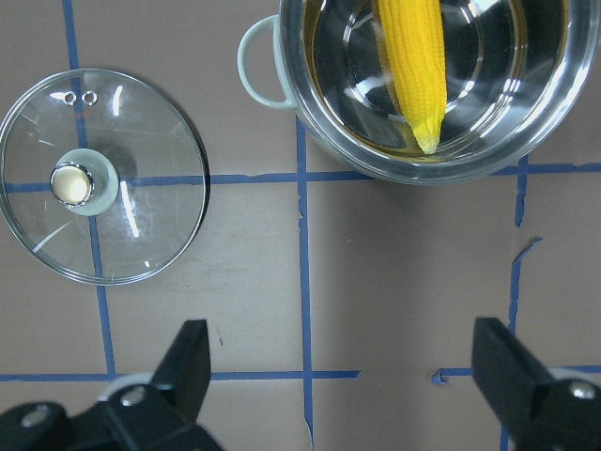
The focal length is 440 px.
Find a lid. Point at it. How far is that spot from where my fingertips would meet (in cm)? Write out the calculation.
Where the fingertips would meet: pixel (339, 330), depth ~ 15.9 cm
Lid: pixel (103, 175), depth ~ 45.6 cm
Forward = object depth - fingertip depth = 45.6 - 15.9 = 29.7 cm
Right of the fingertips ~ -22.4 cm
Down from the fingertips ~ -8.9 cm
Distance = sqrt(forward**2 + right**2 + down**2) = sqrt(29.7**2 + (-22.4)**2 + (-8.9)**2) = 38.2 cm
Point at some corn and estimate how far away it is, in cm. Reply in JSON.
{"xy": [414, 66], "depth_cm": 37.1}
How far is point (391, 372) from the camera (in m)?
0.520
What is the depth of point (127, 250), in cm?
50.4
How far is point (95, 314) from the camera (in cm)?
51.9
